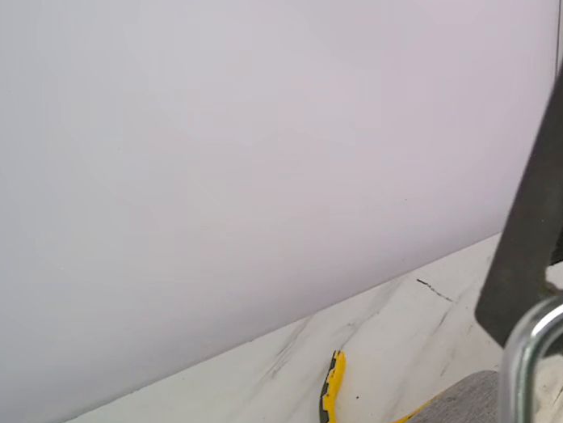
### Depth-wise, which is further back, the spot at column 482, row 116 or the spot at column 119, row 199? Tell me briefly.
The spot at column 482, row 116 is further away.

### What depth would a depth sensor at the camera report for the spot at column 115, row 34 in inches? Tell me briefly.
Its depth is about 21.3 inches.

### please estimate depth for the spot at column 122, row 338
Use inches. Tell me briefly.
24.0 inches, roughly.

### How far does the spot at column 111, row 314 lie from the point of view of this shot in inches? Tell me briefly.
About 23.7 inches.

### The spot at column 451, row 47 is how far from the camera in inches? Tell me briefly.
It's about 26.5 inches away.

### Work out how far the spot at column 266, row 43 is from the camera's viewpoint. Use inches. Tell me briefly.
About 23.1 inches from the camera.

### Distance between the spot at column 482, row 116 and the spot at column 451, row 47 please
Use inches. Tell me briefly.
Close to 4.1 inches.

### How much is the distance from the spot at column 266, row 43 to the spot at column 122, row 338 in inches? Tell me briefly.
They're about 12.2 inches apart.

